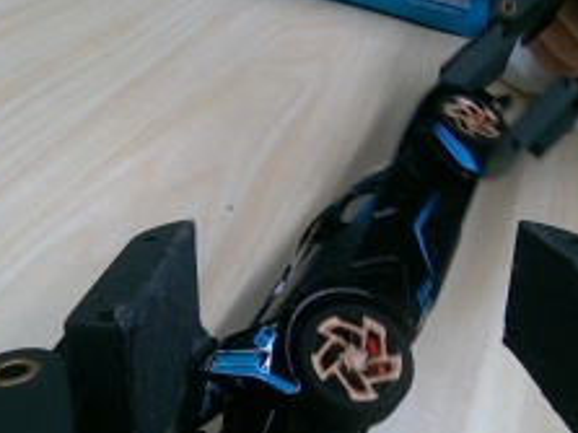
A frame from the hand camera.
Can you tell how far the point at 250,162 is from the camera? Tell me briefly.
In this image, the depth of the point at 250,162 is roughly 222 mm.
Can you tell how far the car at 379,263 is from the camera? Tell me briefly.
In this image, the depth of the car at 379,263 is roughly 125 mm.
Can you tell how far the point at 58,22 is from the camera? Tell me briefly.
In this image, the depth of the point at 58,22 is roughly 249 mm.
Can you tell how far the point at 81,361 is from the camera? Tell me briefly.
In this image, the depth of the point at 81,361 is roughly 70 mm.
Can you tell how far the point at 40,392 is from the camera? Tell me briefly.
In this image, the depth of the point at 40,392 is roughly 62 mm.
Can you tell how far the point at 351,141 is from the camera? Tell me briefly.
In this image, the depth of the point at 351,141 is roughly 244 mm.
